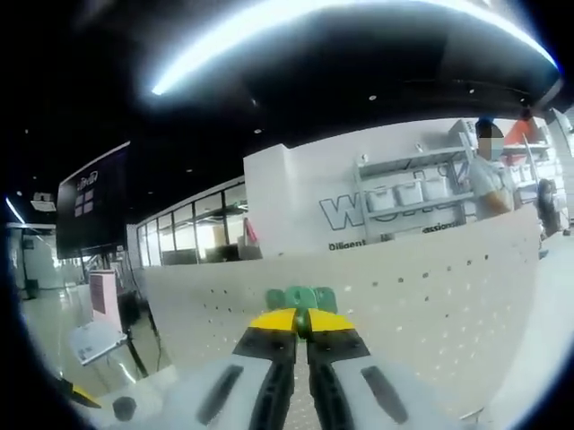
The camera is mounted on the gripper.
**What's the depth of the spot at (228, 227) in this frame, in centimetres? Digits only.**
392.4

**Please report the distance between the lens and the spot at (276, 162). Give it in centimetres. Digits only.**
278.2

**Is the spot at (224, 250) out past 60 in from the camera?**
Yes

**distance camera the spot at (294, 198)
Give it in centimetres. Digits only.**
273.3

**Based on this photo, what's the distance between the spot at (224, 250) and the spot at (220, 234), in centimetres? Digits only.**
45.2

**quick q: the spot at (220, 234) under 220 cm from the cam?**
No

